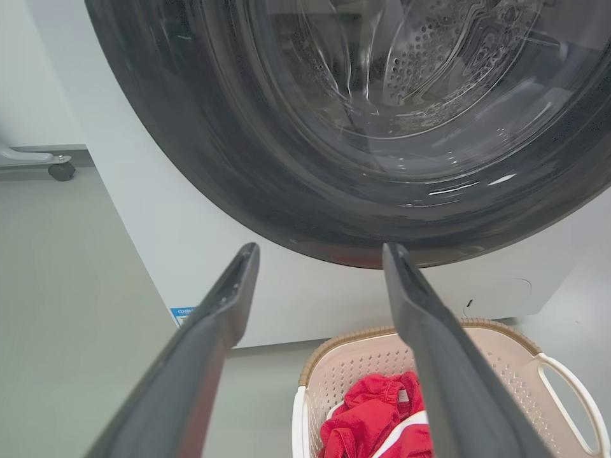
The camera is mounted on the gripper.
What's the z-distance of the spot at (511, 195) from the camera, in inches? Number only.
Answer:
12.5
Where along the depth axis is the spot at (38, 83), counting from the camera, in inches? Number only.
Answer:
33.8
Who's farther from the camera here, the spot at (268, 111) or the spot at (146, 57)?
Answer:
spot at (268, 111)
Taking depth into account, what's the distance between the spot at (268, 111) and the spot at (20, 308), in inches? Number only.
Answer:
24.8
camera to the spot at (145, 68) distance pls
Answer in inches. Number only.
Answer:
9.4
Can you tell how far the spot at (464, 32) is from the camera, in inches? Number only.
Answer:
11.0
